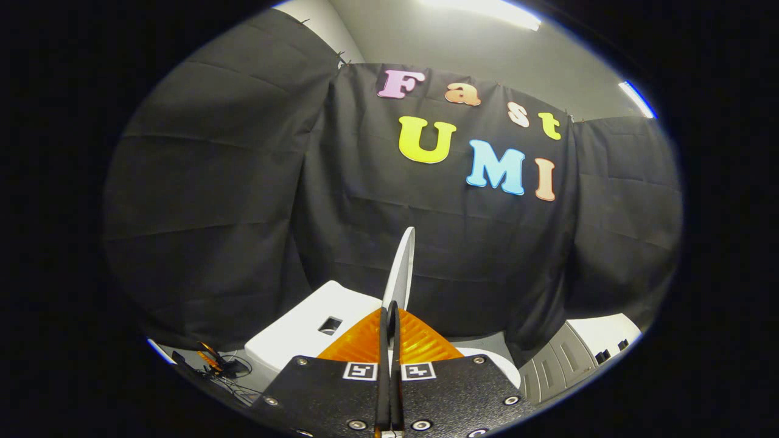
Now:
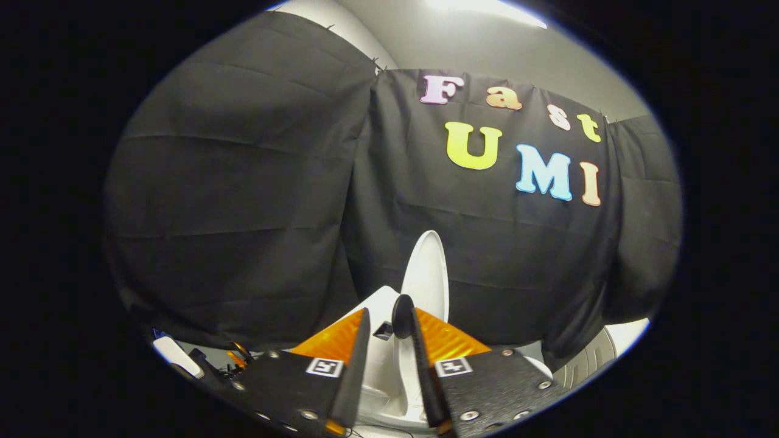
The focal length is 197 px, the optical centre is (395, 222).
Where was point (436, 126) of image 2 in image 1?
[390, 120]
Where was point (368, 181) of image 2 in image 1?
[317, 175]
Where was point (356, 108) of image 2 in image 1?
[312, 102]
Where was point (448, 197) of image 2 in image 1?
[396, 191]
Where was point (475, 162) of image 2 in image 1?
[426, 156]
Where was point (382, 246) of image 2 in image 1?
[332, 240]
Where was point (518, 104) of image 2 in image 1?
[477, 101]
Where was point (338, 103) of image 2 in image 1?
[294, 96]
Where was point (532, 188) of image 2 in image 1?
[483, 183]
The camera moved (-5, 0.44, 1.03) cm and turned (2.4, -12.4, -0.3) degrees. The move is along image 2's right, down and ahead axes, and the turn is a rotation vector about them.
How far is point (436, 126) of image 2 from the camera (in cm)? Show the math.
Same point in image 1: (390, 120)
Lens distortion: too large to triangulate
Depth ≈ 100.7 cm
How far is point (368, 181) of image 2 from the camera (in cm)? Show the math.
Same point in image 1: (317, 175)
Lens distortion: too large to triangulate
Depth ≈ 104.4 cm
